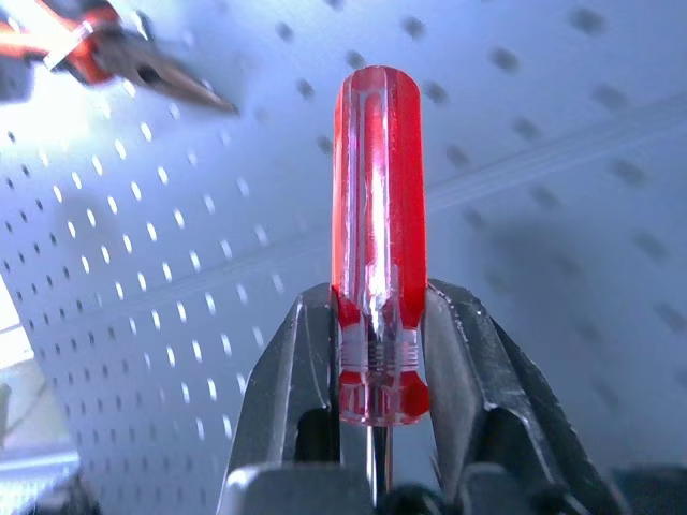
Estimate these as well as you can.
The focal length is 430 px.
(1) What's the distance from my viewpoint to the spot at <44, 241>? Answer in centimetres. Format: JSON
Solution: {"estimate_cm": 26.4}
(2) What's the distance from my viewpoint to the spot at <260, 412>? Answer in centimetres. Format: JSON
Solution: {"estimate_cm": 6.4}
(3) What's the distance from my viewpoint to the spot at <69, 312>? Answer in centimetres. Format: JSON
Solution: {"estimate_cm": 27.0}
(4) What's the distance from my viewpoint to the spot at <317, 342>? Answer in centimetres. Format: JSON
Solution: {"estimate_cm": 7.6}
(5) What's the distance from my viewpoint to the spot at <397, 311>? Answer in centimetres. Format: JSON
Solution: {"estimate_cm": 9.3}
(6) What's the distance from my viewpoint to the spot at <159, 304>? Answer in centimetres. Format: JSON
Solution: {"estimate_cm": 23.4}
